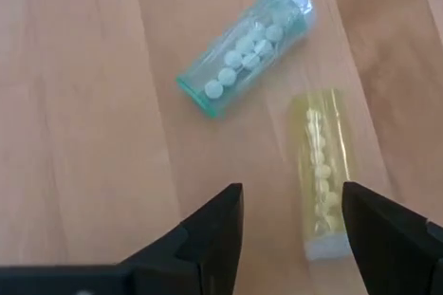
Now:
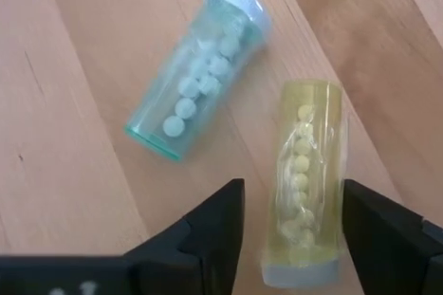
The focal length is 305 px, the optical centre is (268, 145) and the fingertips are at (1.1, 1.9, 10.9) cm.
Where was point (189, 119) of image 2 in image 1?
[227, 87]
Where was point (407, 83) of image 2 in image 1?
[417, 97]
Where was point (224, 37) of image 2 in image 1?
[271, 25]
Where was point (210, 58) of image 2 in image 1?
[258, 39]
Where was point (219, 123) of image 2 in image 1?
[249, 98]
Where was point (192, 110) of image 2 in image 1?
[232, 79]
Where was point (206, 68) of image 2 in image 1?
[251, 47]
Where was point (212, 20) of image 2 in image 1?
[268, 7]
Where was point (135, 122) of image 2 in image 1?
[184, 78]
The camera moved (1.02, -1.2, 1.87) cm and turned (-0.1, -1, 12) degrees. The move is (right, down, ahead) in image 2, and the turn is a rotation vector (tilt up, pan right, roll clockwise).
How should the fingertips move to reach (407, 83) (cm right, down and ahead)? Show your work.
Same point in image 1: (417, 97)
Lens distortion: small
Corrected for the turn = (417, 97) rotated by (0.1, 1, -12) degrees = (410, 65)
Shift in y = 65 - 83 = -18 px
Pixels from centre = 65 - 145 = -80 px
Depth = (focal length * move down - pixels from centre * move ahead) / shift = (305 * (-1.2) - (-80) * 1.87) / (-18) = (-366 - (-149.6)) / (-18) = -216.4 / (-18) = 12.0 cm
Right of the camera = (x - centre x) * depth / focal length = (407 - 268) * 12.0 / 305 = 5.5 cm
Down from the camera = (y - centre y) * depth / focal length = (83 - 145) * 12.0 / 305 = -2.4 cm
Offset = (right, down, depth) - fingertips = (5.5, -2.4, 12.0) - (1.1, 1.9, 10.9) = (4.4, -4.3, 1.1) cm
Is that point where the fingertips would close? no
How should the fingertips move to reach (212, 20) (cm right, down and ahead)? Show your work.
Same point in image 1: (268, 7)
Lens distortion: small
Corrected for the turn = (268, 7) rotated by (0.1, 1, -12) degrees = (245, 9)
Shift in x = 245 - 212 = 33 px
Pixels from centre = 245 - 268 = -23 px
Depth = (focal length * move right - pixels from centre * move ahead) / shift = (305 * 1.02 - (-23) * 1.87) / 33 = (311.1 - (-43.01)) / 33 = 354.11 / 33 = 10.7 cm
Right of the camera = (x - centre x) * depth / focal length = (212 - 268) * 10.7 / 305 = -2.0 cm
Down from the camera = (y - centre y) * depth / focal length = (20 - 145) * 10.7 / 305 = -4.4 cm
Offset = (right, down, depth) - fingertips = (-2.0, -4.4, 10.7) - (1.1, 1.9, 10.9) = (-3.1, -6.3, -0.2) cm
Is that point where the fingertips would close? no
